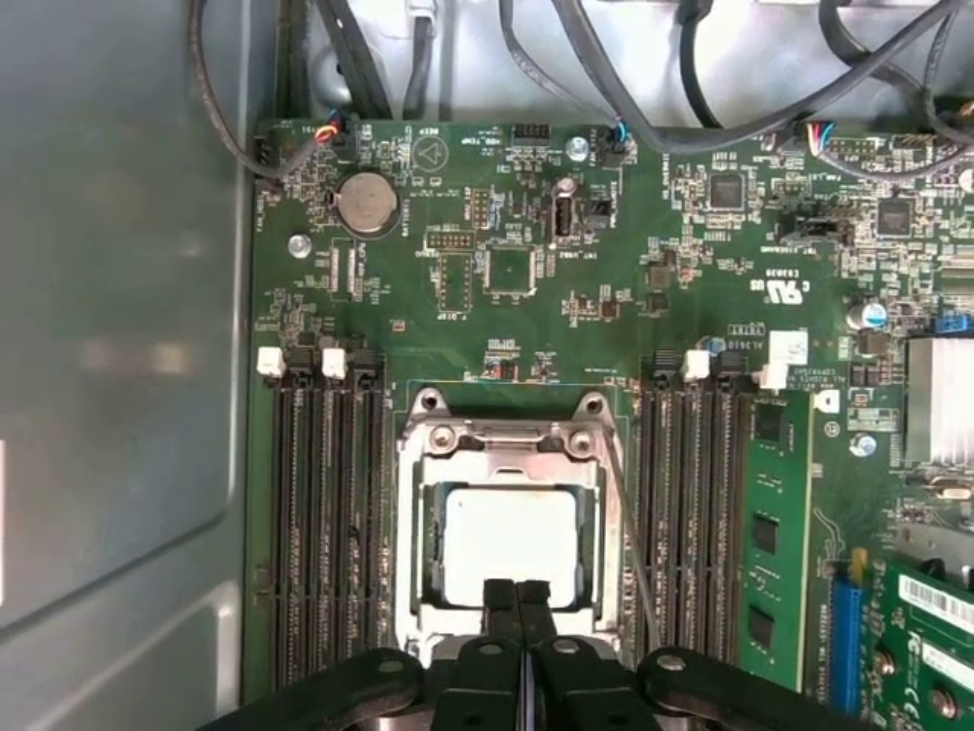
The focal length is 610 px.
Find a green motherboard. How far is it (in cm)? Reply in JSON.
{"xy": [738, 296], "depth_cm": 20.6}
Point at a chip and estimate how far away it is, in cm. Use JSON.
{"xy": [728, 183], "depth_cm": 20.6}
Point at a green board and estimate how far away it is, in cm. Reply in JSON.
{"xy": [749, 247], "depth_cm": 20.6}
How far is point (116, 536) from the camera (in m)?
0.14
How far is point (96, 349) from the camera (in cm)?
13.1
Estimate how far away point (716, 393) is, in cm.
20.0
